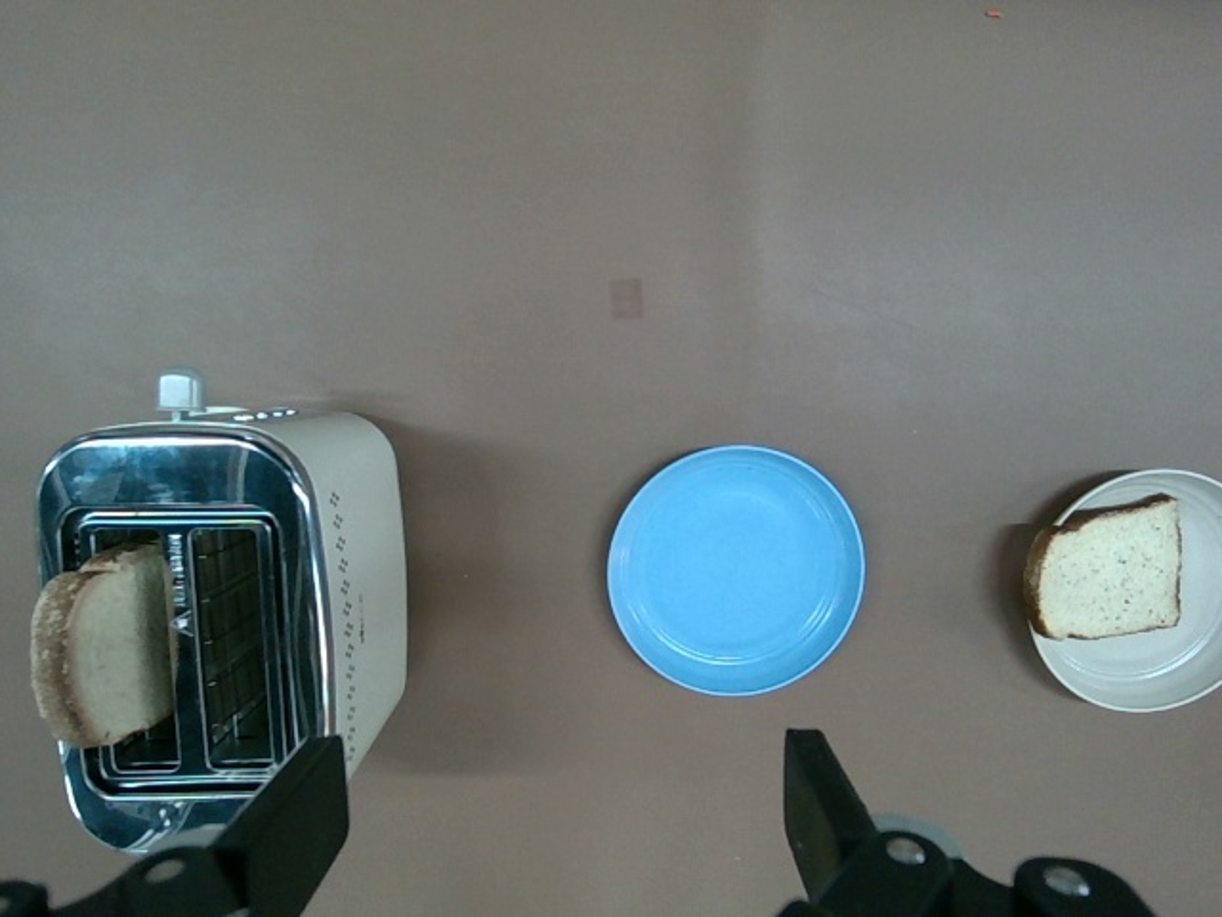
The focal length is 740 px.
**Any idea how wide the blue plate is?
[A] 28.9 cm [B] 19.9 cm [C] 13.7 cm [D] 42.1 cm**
B

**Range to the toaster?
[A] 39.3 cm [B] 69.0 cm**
A

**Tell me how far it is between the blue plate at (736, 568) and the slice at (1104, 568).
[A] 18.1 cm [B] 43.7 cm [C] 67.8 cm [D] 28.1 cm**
D

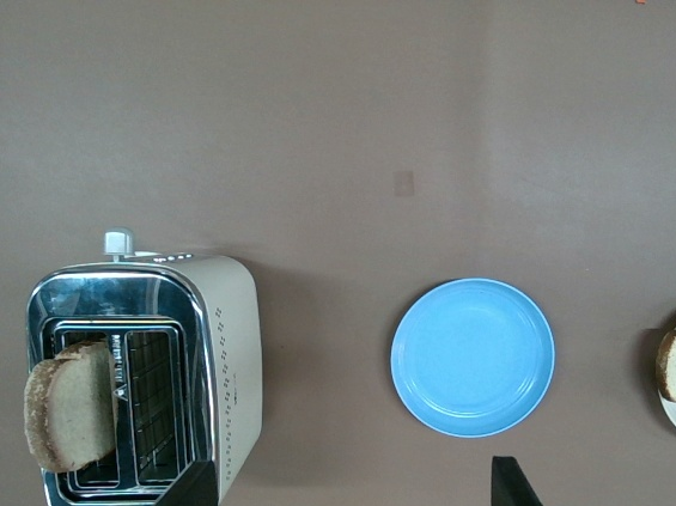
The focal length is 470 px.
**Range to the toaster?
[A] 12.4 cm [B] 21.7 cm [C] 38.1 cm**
C

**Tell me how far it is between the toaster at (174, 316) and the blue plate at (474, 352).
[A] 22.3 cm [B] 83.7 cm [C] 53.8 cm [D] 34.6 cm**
D

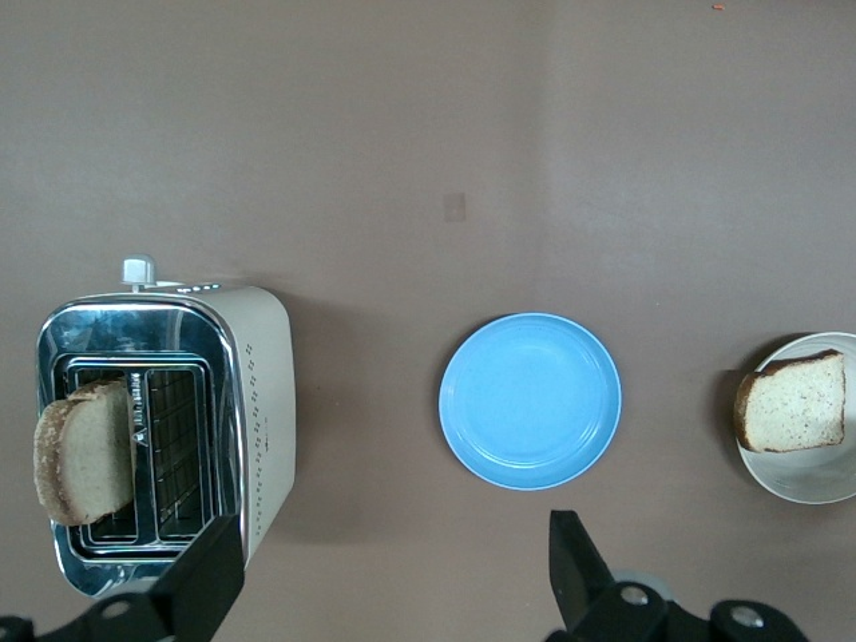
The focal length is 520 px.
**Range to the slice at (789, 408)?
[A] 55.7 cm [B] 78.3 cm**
A

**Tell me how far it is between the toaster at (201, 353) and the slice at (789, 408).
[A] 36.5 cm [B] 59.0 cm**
B

